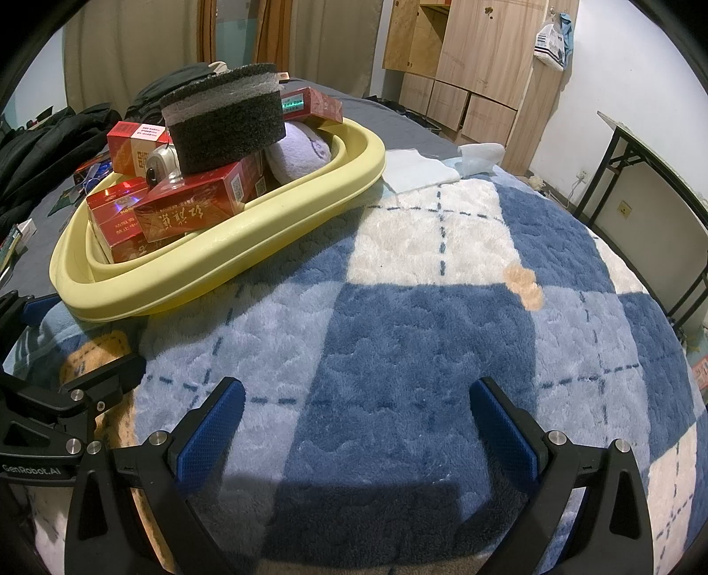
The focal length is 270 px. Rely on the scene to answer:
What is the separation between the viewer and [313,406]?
0.105 meters

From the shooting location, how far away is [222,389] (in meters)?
0.092

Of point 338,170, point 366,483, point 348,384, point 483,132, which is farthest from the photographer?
point 483,132

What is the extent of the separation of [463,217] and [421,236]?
46 mm

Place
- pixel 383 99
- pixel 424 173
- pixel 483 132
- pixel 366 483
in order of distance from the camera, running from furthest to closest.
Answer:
1. pixel 383 99
2. pixel 483 132
3. pixel 424 173
4. pixel 366 483

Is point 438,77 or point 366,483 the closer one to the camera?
point 366,483

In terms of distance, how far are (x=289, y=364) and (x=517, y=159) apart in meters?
1.897

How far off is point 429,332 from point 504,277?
6.6 centimetres

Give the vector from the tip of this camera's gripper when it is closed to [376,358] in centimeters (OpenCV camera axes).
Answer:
(0.8, -0.9, -1.0)

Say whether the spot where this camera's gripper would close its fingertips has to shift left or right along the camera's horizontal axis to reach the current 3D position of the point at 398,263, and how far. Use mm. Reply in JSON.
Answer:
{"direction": "right", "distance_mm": 23}

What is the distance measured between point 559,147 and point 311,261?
2.005 m

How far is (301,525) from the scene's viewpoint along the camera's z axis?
0.074m

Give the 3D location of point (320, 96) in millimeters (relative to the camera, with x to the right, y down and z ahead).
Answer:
(-28, -164, 179)

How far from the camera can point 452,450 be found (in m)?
0.093

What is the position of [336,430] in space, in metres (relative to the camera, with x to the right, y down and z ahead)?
(-0.007, 0.053, 0.099)

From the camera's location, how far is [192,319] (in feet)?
0.424

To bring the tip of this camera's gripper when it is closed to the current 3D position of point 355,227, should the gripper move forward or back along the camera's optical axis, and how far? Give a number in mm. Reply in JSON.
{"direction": "forward", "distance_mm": 42}

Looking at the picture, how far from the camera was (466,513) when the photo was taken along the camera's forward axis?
0.075m

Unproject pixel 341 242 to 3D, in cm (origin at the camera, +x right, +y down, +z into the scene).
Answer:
(-0.8, -3.3, 16.3)

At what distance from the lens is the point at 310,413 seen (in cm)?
10.3

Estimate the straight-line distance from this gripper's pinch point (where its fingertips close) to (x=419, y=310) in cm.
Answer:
4.3

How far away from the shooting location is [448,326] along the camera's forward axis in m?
0.129

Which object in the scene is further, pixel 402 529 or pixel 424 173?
pixel 424 173

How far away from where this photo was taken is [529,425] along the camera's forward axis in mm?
70

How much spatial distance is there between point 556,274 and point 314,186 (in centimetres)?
16.7

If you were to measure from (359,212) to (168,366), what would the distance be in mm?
150
